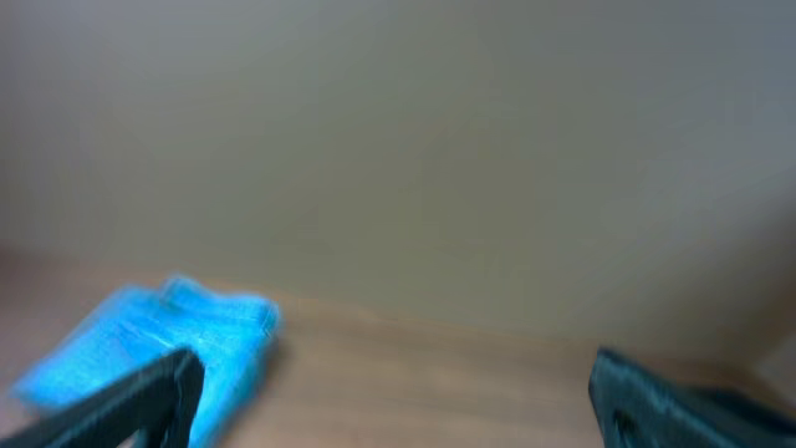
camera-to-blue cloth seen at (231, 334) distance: 533 mm
